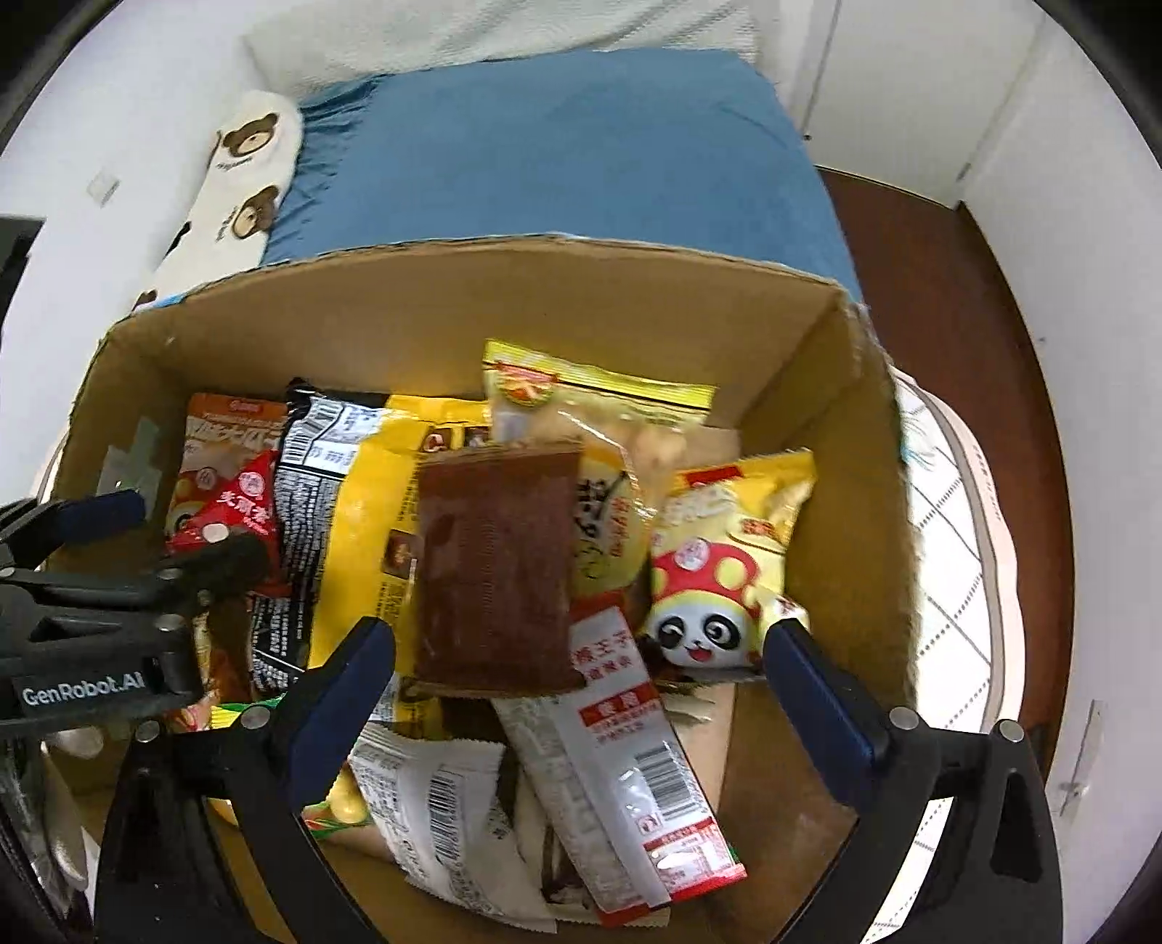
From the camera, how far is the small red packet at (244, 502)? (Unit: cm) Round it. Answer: The small red packet at (244, 502) sits about 15 cm away.
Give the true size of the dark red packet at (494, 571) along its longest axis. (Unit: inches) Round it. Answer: It's about 3 in long.
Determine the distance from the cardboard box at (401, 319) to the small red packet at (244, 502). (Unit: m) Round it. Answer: Around 0.10 m, point to point.
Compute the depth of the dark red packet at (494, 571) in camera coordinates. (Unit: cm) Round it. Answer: Close to 14 cm.
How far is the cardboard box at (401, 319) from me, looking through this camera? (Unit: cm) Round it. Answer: That's 14 cm.
